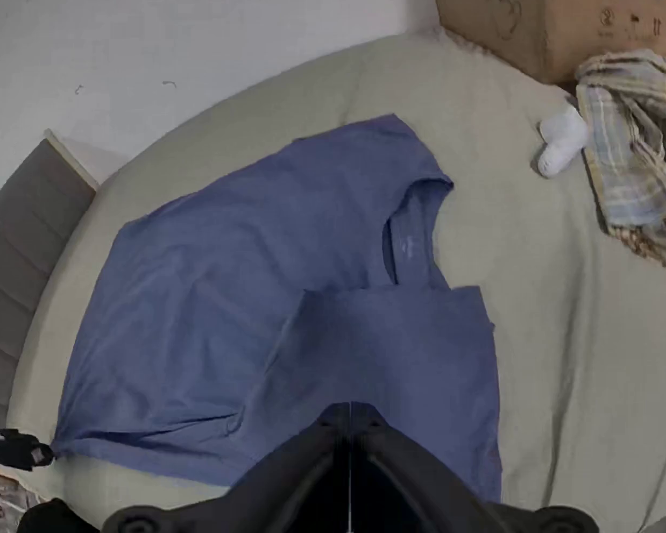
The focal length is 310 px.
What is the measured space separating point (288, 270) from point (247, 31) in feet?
2.956

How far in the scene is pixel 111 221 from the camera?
2.262 feet

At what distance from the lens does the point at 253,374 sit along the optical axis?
0.883ft

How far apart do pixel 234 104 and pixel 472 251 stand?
2.822 ft

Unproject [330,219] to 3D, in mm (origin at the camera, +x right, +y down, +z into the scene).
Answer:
(-4, -54, 348)

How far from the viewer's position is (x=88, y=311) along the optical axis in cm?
47.8

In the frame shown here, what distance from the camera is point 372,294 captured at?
26.3cm

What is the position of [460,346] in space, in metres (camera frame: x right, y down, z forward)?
(0.098, 0.061, 0.215)

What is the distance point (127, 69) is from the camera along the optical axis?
773 mm

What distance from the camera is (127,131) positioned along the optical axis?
96.0cm

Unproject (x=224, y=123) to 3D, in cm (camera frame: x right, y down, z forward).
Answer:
(-29.6, -38.6, 73.7)

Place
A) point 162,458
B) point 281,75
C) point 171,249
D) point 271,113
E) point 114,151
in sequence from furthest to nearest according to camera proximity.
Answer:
point 114,151 > point 281,75 > point 271,113 > point 171,249 > point 162,458

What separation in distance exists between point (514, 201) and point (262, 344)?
0.295 m

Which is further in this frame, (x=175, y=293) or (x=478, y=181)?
(x=175, y=293)

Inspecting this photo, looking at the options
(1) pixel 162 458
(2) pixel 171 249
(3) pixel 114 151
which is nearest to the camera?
(1) pixel 162 458

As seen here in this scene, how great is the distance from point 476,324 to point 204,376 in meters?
0.265

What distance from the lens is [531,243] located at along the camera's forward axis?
246 mm

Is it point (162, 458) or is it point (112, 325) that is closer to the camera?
point (162, 458)

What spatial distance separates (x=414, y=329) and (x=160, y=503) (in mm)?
316

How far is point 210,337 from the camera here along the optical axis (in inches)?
12.39

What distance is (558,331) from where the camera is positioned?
7.63 inches

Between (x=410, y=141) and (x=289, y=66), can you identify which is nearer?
(x=410, y=141)

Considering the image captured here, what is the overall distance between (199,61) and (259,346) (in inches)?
39.74
